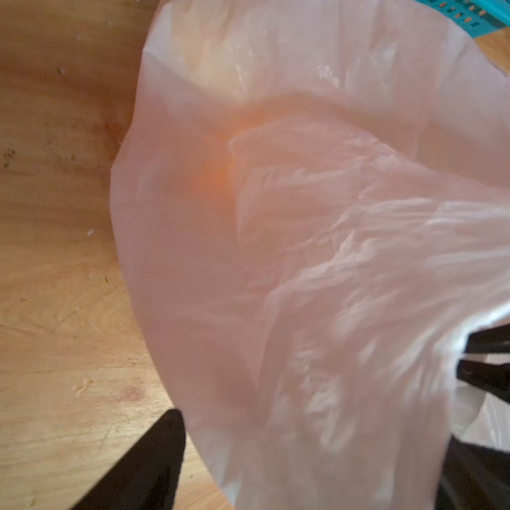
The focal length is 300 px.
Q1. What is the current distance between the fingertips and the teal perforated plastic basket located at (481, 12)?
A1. Estimated at 12.7 inches.

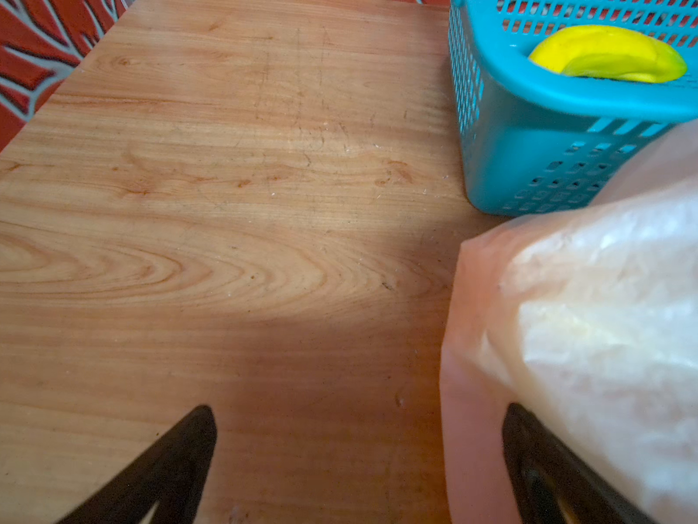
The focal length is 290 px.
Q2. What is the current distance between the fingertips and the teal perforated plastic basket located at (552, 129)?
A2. Estimated at 5.2 inches.

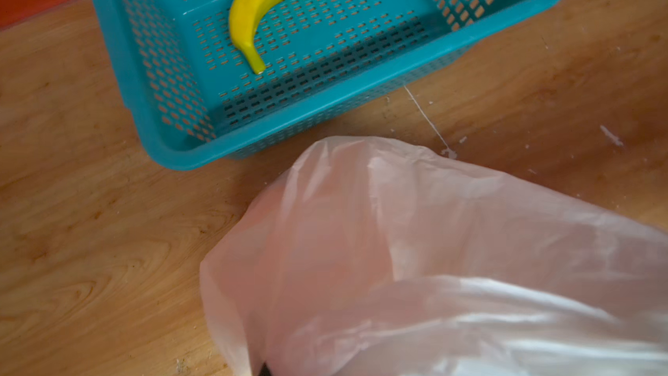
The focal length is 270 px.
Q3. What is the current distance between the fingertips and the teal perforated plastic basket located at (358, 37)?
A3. Estimated at 12.7 inches.

